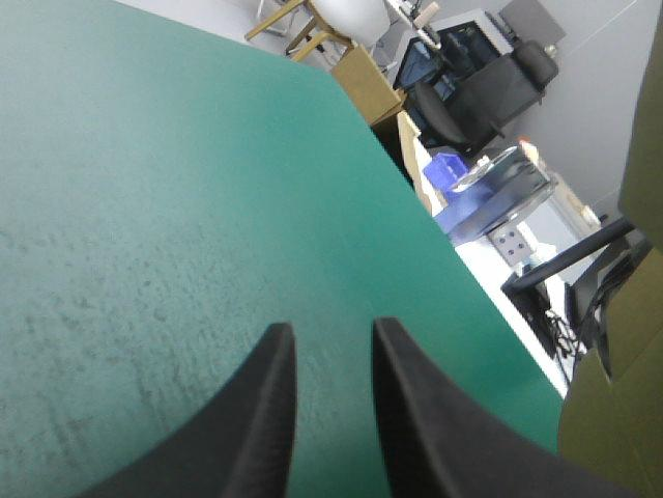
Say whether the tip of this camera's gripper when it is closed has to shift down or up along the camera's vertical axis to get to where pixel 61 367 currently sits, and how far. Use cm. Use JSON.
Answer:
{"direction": "down", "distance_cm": 4.5}

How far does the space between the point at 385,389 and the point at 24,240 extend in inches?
11.02

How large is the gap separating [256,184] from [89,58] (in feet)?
0.609

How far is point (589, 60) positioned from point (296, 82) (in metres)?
3.365

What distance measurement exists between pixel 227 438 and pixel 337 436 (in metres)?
0.340

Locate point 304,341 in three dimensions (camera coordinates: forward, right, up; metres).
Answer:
(0.425, -0.019, -0.098)

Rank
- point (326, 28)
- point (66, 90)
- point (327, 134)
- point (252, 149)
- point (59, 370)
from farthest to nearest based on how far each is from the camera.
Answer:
point (326, 28) → point (327, 134) → point (252, 149) → point (66, 90) → point (59, 370)

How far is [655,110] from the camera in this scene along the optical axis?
0.322m

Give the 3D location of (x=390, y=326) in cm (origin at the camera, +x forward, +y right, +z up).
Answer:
(11.3, 1.4, -2.3)

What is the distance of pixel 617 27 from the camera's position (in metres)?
3.386

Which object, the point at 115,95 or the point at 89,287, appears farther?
the point at 115,95

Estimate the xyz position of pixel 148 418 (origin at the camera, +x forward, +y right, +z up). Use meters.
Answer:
(0.290, -0.100, -0.109)

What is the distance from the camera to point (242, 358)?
1.200 feet

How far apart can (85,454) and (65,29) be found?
1.203 feet

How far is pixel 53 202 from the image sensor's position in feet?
1.096

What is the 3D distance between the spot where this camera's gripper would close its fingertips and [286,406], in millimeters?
23

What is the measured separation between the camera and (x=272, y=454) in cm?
8.4

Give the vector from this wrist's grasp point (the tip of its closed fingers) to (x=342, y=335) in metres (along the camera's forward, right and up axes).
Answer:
(0.349, 0.012, -0.071)

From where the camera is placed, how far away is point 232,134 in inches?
21.76

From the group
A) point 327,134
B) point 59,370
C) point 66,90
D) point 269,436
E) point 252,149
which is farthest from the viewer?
point 327,134

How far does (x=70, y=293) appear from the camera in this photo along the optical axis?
304 millimetres

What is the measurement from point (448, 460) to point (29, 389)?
0.840 ft

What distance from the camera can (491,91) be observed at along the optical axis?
3.580m

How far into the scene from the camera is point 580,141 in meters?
3.601

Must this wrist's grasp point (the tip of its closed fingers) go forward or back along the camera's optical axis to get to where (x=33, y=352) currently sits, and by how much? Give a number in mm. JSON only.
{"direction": "forward", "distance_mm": 148}

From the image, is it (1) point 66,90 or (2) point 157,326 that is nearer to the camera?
(2) point 157,326

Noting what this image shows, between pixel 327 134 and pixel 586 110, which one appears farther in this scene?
pixel 586 110
